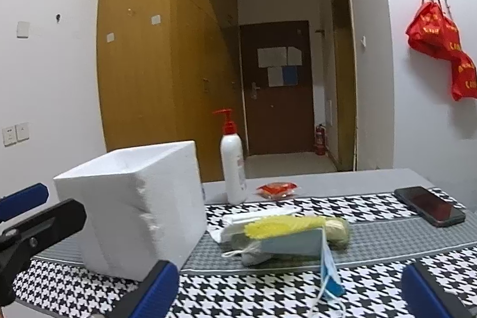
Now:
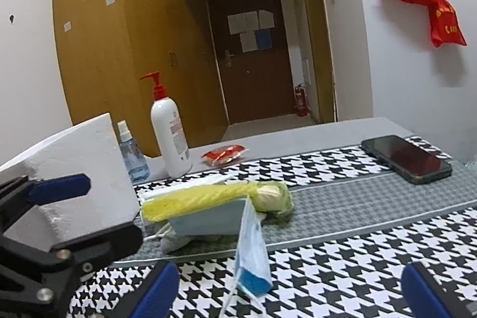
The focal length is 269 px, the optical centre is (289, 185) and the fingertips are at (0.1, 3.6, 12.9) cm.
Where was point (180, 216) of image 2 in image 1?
[274, 238]
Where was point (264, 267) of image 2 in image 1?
[338, 279]
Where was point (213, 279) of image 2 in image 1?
[294, 287]
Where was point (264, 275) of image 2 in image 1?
[340, 285]
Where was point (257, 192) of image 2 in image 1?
[325, 225]
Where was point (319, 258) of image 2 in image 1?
[372, 275]
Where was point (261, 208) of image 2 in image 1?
[327, 237]
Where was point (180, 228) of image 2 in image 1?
[265, 247]
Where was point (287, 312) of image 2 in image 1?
[355, 309]
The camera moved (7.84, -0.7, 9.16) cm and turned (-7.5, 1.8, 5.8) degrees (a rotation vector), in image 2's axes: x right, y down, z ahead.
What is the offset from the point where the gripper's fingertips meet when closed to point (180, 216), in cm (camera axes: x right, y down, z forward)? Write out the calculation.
Same point in image 1: (274, 238)
Lens distortion: too large to triangulate
Depth ≈ 24.8 cm
Right of the camera ≈ -10.7 cm
Down from the camera ≈ 3.0 cm
From the fingertips = (right, down, depth) − fingertips = (-10.7, 3.0, 24.8) − (0.1, 3.6, 12.9) = (-10.8, -0.6, 11.9) cm
Is that point where the fingertips would close? no
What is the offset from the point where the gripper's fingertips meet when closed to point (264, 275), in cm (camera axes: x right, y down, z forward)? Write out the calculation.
Same point in image 1: (340, 285)
Lens distortion: too large to triangulate
Depth ≈ 21.0 cm
Right of the camera ≈ -2.1 cm
Down from the camera ≈ 7.3 cm
From the fingertips = (right, down, depth) − fingertips = (-2.1, 7.3, 21.0) − (0.1, 3.6, 12.9) = (-2.2, 3.7, 8.1) cm
Is that point where the fingertips would close? no
